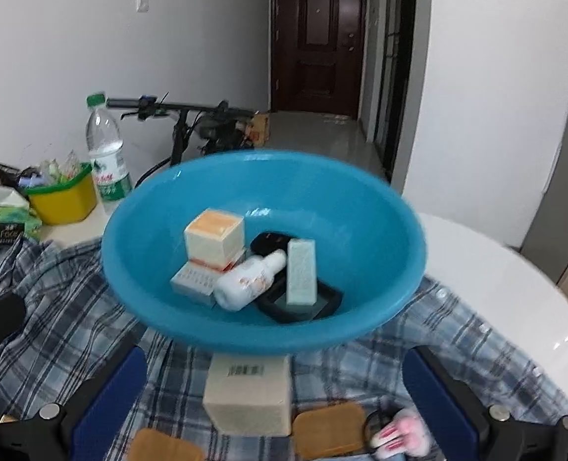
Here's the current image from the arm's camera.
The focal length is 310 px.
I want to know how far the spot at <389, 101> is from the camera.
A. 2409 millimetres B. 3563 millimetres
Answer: A
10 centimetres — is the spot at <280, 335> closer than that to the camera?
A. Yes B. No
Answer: B
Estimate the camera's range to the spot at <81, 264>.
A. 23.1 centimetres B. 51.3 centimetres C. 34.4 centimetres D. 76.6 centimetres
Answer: C
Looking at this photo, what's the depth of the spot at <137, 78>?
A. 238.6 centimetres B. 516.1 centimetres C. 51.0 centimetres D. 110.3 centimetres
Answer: D
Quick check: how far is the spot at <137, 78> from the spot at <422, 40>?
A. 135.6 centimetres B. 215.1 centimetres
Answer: A
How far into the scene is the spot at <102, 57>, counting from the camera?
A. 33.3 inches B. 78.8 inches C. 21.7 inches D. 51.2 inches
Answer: A
